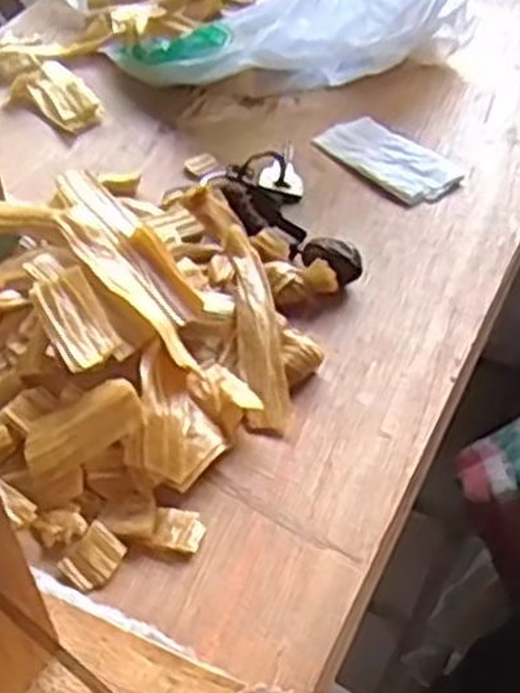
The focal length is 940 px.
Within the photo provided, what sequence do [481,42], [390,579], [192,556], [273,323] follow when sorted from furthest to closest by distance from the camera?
[390,579] → [481,42] → [273,323] → [192,556]

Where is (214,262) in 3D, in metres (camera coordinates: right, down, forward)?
(-0.023, -0.040, 0.463)

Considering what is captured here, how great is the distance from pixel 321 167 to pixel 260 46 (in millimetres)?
74

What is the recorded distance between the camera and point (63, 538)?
0.348 metres

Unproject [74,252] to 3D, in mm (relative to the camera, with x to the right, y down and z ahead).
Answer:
(-80, -40, 403)

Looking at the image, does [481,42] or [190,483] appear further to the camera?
[481,42]

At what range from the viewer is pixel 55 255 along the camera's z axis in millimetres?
410

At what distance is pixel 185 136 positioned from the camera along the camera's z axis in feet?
1.876

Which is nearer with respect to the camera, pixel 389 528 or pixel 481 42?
pixel 389 528

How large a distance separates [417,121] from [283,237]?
15.3cm

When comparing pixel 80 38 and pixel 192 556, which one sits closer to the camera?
pixel 192 556

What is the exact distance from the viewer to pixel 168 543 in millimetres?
349

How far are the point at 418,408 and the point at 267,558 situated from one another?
0.330 feet

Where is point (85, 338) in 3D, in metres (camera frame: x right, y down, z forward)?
(-0.071, -0.003, 0.379)

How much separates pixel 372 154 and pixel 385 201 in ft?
0.142

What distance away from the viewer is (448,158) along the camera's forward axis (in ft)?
1.792

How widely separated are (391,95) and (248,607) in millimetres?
380

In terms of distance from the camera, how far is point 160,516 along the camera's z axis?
35.7 centimetres

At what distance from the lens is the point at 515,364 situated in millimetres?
1125

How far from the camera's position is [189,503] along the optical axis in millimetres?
367

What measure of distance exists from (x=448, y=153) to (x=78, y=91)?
0.742ft

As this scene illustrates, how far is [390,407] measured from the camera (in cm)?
40.7

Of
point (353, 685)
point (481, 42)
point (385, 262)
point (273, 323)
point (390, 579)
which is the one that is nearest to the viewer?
point (273, 323)
